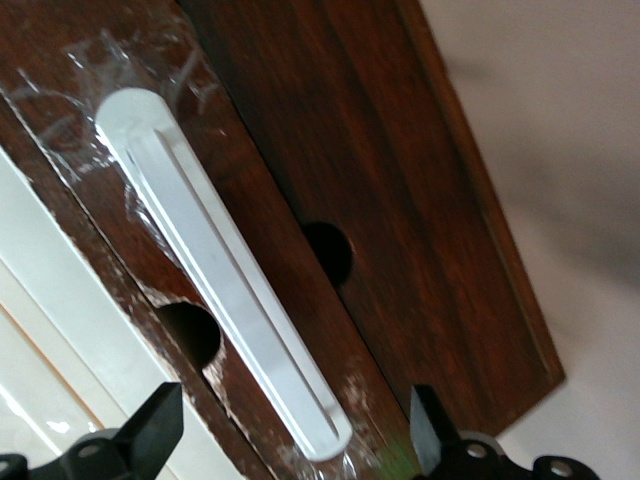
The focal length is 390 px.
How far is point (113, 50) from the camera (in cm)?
16.2
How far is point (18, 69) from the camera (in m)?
0.154
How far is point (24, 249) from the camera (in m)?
0.173
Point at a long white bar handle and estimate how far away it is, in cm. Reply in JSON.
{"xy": [138, 129], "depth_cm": 16.3}
